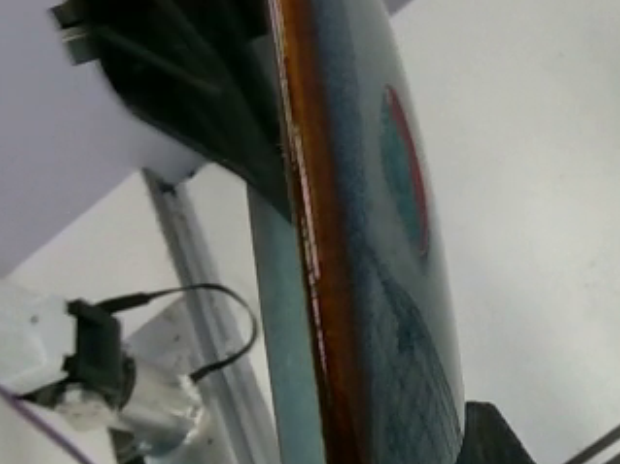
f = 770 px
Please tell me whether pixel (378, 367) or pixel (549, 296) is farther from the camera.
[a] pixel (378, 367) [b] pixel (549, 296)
[b] pixel (549, 296)
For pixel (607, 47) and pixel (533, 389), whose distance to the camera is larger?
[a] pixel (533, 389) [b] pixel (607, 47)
[b] pixel (607, 47)
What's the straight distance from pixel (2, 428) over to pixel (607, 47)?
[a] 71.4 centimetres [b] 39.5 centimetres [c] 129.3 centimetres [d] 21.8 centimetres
[a] 71.4 centimetres
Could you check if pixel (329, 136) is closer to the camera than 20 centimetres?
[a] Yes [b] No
[a] Yes
